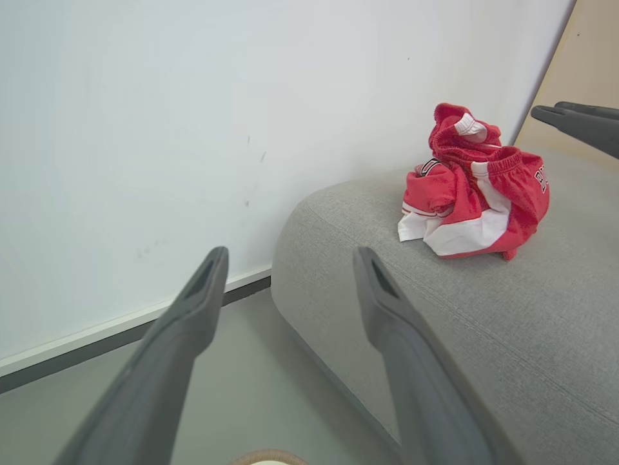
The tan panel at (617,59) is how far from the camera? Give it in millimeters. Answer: 947 mm
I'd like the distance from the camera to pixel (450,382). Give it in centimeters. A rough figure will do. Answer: 7 cm
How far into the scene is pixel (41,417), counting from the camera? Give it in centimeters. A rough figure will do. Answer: 44 cm
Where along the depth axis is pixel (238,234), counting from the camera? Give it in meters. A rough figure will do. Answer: 0.65 m
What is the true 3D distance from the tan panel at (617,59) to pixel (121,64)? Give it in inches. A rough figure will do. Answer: 52 in
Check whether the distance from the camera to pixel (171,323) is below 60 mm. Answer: no
